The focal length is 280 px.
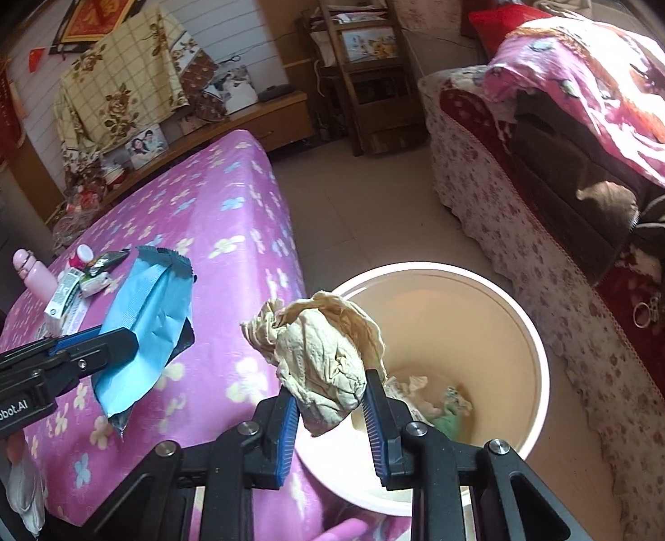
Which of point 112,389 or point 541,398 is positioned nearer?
point 112,389

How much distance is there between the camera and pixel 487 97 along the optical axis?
1.259 feet

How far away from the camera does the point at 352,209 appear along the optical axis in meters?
1.069

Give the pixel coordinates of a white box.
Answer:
[65, 294]

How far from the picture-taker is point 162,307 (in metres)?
0.133

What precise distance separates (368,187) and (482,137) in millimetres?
699

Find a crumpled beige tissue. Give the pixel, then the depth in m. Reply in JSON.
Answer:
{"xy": [324, 350], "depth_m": 0.098}

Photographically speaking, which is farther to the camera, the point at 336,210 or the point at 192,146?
the point at 192,146

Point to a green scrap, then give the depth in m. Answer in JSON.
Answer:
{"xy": [446, 417], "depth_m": 0.358}

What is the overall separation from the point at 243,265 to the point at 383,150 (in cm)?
125.2

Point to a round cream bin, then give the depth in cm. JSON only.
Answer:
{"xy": [505, 326], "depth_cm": 25.8}

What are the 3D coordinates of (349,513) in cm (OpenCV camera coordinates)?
(1.7, 21.8, 18.0)

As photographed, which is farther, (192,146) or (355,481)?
(192,146)

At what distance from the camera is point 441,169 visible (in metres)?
0.805

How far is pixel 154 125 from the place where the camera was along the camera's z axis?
123.7 centimetres

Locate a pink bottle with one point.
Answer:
(36, 272)

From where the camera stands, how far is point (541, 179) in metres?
0.331

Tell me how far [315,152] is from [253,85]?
0.603m

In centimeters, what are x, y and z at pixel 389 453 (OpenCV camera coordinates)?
(1.7, 5.1, 6.5)

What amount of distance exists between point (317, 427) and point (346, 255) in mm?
811

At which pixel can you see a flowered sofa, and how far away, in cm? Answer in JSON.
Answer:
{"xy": [527, 218], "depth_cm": 44.3}

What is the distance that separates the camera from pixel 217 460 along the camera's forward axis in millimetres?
56

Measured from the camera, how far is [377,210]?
3.358ft
